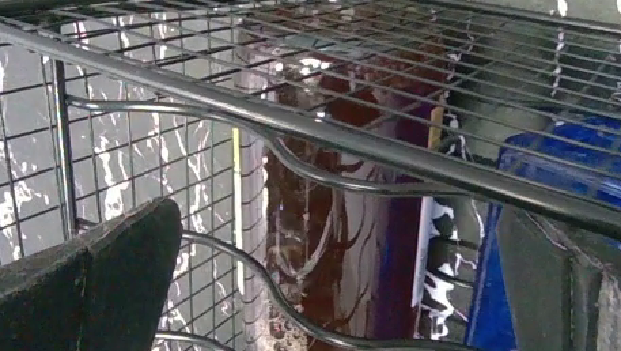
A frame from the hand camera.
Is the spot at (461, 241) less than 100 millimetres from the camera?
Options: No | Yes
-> No
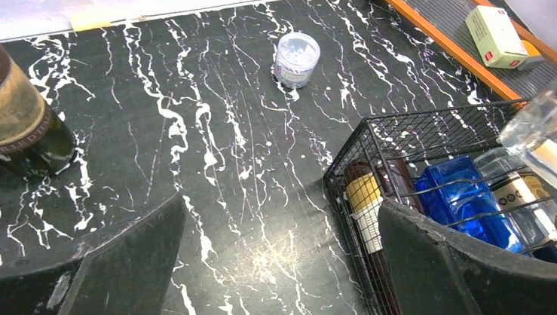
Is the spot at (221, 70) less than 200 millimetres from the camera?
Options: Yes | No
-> No
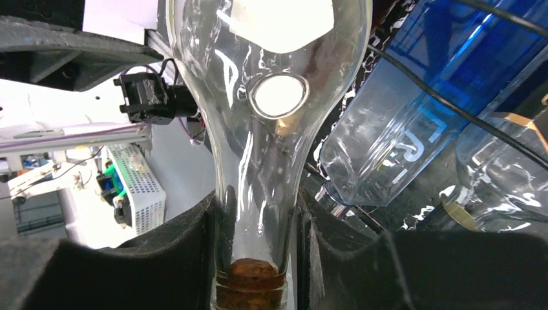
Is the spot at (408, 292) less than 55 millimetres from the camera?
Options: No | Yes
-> Yes
